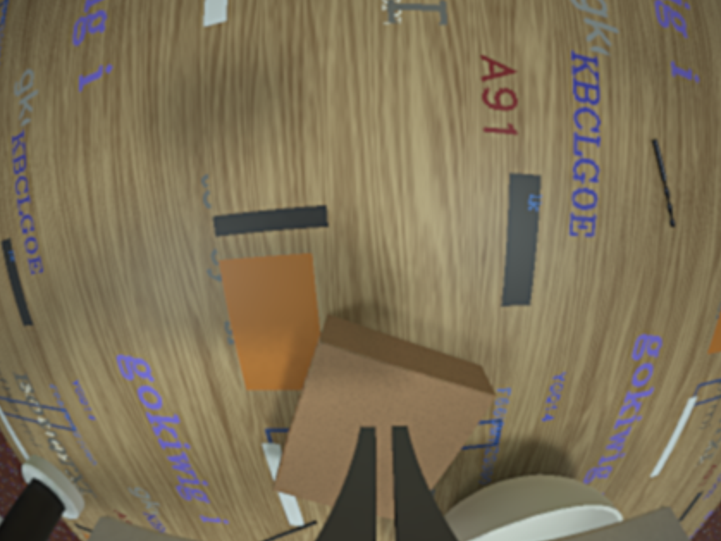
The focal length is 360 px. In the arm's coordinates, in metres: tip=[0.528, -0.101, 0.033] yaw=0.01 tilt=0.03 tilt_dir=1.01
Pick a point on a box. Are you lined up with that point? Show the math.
Box: at (384, 397)
Going straight down, the gripper lands at: (379, 321)
Error right in the picture ~ 0.002 m
Error up in the picture ~ -0.025 m
Picture right, in the arm's axes = (cos(yaw), sin(yaw)) = (cos(0.01), sin(0.01)) = (1.000, 0.010)
Picture up, in the arm's axes = (-sin(yaw), cos(yaw)) = (-0.010, 1.000)
Move = error right * picture right + error up * picture up = 0.002 * (1.000, 0.010) + (-0.025) * (-0.010, 1.000) = (0.002, -0.025) m
New position = tip + move = (0.528, -0.101) + (0.002, -0.025) = (0.530, -0.126) m
Distance to move = sqrt(0.002**2 + (-0.025)**2) = 0.025 m
Lined up (within 0.02 m)? 0.025 >= 0.02, so no
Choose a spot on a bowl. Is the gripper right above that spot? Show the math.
Bowl: at (523, 507)
Going straight down, the gripper lands at: (379, 321)
Error right in the picture ~ 0.083 m
Error up in the picture ~ -0.098 m
Picture right, in the arm's axes = (cos(yaw), sin(yaw)) = (cos(0.01), sin(0.01)) = (1.000, 0.010)
Picture up, in the arm's axes = (-sin(yaw), cos(yaw)) = (-0.010, 1.000)
Move = error right * picture right + error up * picture up = 0.083 * (1.000, 0.010) + (-0.098) * (-0.010, 1.000) = (0.084, -0.097) m
New position = tip + move = (0.528, -0.101) + (0.084, -0.097) = (0.612, -0.198) m
Distance to move = sqrt(0.084**2 + (-0.097)**2) = 0.128 m
Lined up (within 0.02 m)? 0.128 >= 0.02, so no
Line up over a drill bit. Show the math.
Drill bit: at (663, 180)
Going straight down, the gripper lands at: (379, 321)
Error right in the picture ~ 0.168 m
Error up in the picture ~ 0.087 m
Picture right, in the arm's axes = (cos(yaw), sin(yaw)) = (cos(0.01), sin(0.01)) = (1.000, 0.010)
Picture up, in the arm's axes = (-sin(yaw), cos(yaw)) = (-0.010, 1.000)
Move = error right * picture right + error up * picture up = 0.168 * (1.000, 0.010) + 0.087 * (-0.010, 1.000) = (0.167, 0.089) m
New position = tip + move = (0.528, -0.101) + (0.167, 0.089) = (0.695, -0.012) m
Distance to move = sqrt(0.167**2 + 0.089**2) = 0.189 m
Lined up to begin with (within 0.02 m)? 0.189 >= 0.02, so no
